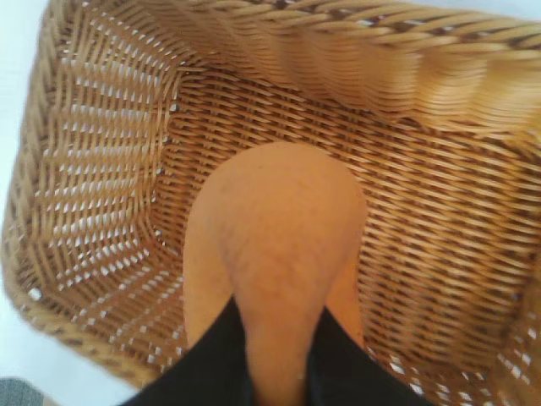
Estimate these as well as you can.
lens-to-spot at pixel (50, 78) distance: 21.9 centimetres.
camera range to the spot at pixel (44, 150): 22.9 centimetres.
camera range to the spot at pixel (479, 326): 22.0 centimetres.
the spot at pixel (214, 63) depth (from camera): 26.2 centimetres.
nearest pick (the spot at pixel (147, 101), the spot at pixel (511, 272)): The spot at pixel (511, 272).
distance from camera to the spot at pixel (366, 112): 23.7 centimetres.
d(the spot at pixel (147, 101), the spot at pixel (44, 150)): 6.7 centimetres.
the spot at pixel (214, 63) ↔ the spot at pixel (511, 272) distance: 19.8 centimetres.
